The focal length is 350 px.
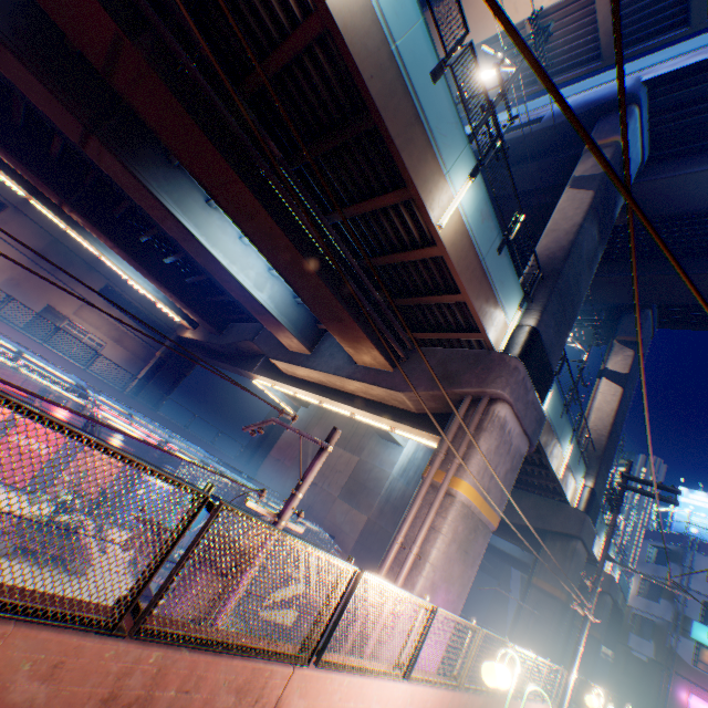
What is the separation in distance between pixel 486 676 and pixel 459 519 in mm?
5014

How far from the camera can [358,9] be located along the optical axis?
647cm

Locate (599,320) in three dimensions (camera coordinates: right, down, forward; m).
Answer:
(14.34, -1.97, 20.72)

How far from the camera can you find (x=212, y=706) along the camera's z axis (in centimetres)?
350

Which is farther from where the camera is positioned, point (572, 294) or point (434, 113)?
point (572, 294)

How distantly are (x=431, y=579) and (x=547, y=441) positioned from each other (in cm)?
969

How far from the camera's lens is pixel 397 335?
13516mm

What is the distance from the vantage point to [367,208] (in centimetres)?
930

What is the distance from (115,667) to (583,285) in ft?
56.9

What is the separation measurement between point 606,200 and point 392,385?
1264 centimetres

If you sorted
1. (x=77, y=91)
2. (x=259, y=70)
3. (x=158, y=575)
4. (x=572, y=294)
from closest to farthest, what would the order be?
(x=259, y=70), (x=77, y=91), (x=572, y=294), (x=158, y=575)

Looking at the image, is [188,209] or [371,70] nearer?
[371,70]

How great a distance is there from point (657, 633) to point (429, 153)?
3941 cm

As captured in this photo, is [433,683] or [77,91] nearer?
[433,683]

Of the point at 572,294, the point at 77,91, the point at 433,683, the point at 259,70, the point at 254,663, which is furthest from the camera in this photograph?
the point at 572,294

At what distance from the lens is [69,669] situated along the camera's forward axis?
2.64m

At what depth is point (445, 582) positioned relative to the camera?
9.78 metres

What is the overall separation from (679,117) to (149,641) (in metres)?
26.6

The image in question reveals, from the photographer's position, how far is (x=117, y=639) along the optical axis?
9.40ft

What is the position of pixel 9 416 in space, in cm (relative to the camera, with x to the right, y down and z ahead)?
(-1851, 336, 1902)

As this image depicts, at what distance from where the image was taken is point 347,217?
9898 millimetres

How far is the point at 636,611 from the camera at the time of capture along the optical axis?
30.0 m

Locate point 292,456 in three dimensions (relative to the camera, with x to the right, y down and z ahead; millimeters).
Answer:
(-5019, 8365, 28938)
